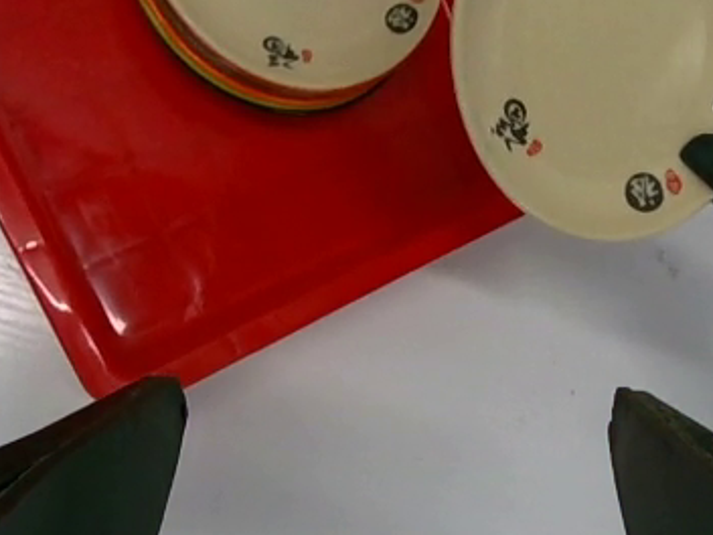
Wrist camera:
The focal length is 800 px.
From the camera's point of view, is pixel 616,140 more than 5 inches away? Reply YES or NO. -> YES
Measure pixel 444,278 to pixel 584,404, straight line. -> Around 4.9 inches
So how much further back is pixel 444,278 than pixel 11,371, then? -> Around 3.3 inches
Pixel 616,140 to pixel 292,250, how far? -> Around 7.1 inches
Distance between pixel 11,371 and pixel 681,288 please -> Around 16.1 inches
